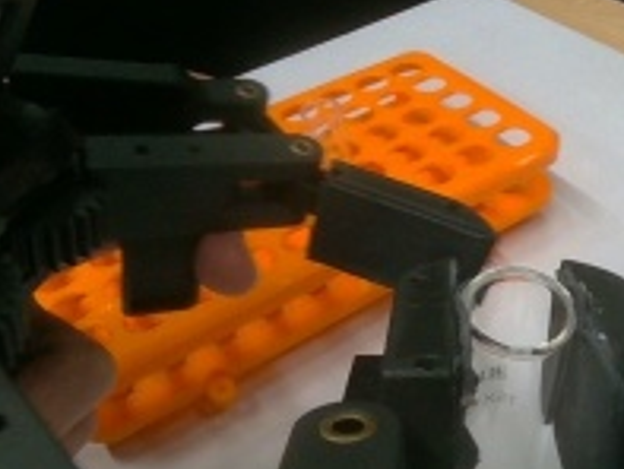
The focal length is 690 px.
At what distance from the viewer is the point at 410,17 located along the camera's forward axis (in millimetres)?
539

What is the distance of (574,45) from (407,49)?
4.69 inches

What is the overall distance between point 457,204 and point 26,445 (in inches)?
3.71

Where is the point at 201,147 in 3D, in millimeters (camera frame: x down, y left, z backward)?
(-17, 22, -147)

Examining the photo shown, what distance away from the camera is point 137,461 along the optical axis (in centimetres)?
28.0

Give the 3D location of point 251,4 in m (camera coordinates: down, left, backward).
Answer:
(-0.348, 0.085, -1.108)

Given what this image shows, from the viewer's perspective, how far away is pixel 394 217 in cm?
14.6

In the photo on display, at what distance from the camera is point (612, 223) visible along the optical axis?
0.329m

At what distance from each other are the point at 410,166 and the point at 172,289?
6.80 inches

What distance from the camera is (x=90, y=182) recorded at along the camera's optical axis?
0.135 metres

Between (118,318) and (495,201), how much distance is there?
0.570ft

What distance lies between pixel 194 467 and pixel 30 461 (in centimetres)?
18.8

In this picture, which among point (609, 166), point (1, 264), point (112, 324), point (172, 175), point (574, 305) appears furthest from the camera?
point (609, 166)

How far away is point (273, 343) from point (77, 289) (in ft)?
0.262

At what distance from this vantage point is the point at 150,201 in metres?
0.141

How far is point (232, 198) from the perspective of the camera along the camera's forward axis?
15.0cm

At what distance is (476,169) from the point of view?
304 mm

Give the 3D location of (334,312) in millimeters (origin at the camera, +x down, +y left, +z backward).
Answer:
(33, -10, -296)

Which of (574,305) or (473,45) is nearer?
(574,305)

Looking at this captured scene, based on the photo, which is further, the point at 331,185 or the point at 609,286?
the point at 331,185

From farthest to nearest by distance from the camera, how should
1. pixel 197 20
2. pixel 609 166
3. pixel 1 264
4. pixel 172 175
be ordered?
pixel 197 20 → pixel 609 166 → pixel 172 175 → pixel 1 264

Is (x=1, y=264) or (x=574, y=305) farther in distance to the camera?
(x=1, y=264)

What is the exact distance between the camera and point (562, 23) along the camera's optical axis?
0.494m
